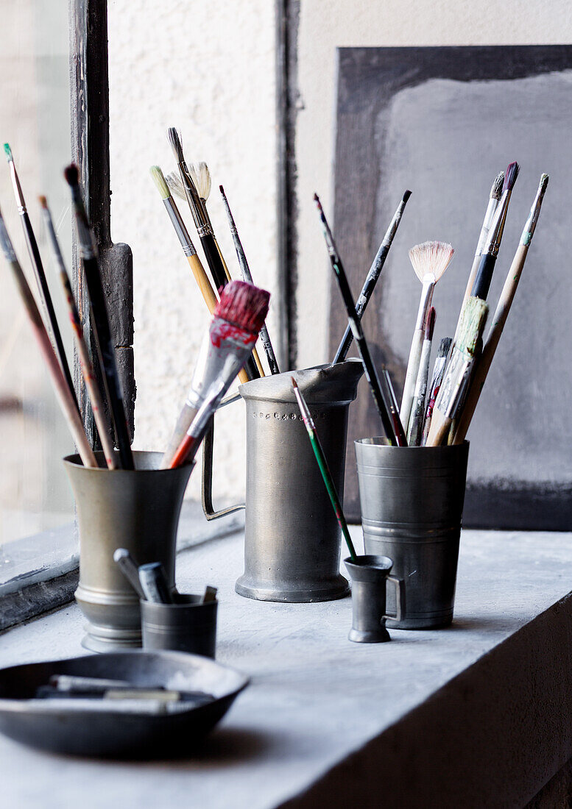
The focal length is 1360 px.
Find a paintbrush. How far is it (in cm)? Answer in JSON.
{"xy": [101, 318], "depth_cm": 73.3}
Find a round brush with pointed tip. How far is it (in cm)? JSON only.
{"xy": [501, 315], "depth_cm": 84.5}
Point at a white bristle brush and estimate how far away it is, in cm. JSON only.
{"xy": [428, 276], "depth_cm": 85.6}
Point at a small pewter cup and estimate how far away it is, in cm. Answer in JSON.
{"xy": [127, 526], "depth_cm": 75.9}
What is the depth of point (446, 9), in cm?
117.0
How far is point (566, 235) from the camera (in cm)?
115.0
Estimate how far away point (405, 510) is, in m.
0.819
